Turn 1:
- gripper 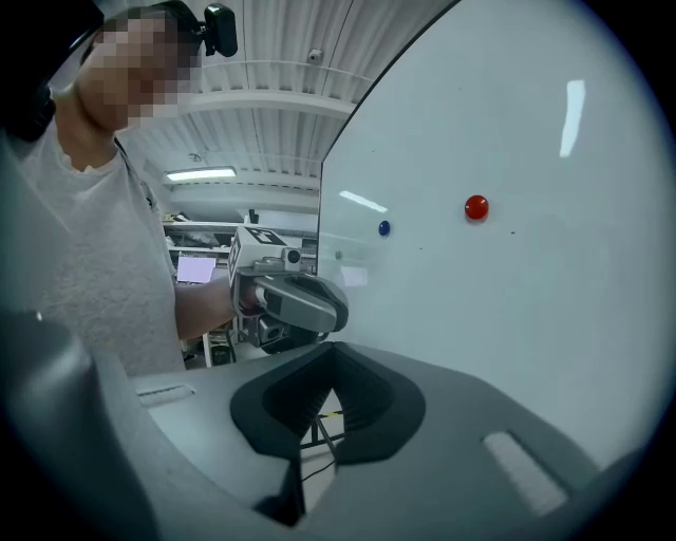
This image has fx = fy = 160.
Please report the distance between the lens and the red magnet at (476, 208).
Around 15 centimetres
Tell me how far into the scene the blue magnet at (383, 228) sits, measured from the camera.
Around 30 centimetres
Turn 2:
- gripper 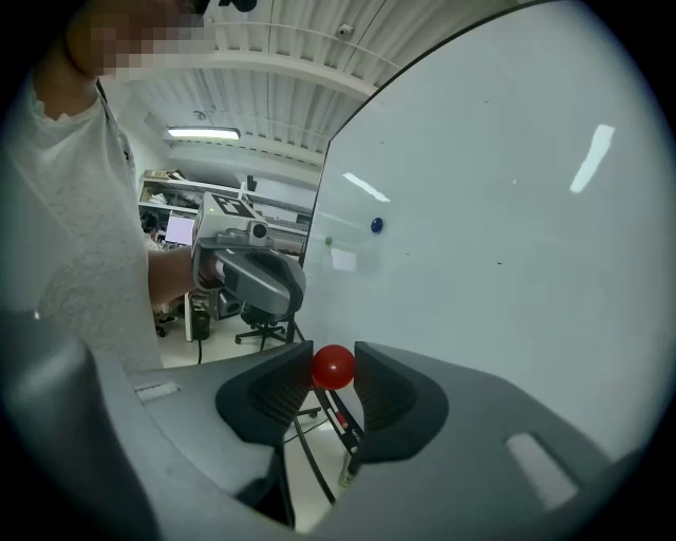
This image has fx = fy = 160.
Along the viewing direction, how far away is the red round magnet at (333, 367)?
Around 11 centimetres
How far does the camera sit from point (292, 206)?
Around 259 centimetres
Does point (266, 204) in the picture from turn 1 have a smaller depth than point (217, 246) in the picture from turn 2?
Nope
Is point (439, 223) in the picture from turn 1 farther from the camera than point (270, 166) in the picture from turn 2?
Nope
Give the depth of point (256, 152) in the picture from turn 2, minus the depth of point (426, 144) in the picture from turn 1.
212 centimetres
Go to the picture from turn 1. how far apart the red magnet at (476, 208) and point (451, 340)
Around 17 centimetres
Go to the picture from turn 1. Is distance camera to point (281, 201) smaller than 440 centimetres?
Yep
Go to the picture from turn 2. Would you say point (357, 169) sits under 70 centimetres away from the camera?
Yep
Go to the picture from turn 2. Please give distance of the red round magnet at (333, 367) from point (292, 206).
Around 284 centimetres
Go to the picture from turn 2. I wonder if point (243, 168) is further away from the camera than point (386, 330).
Yep
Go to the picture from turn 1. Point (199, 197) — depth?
Around 229 centimetres
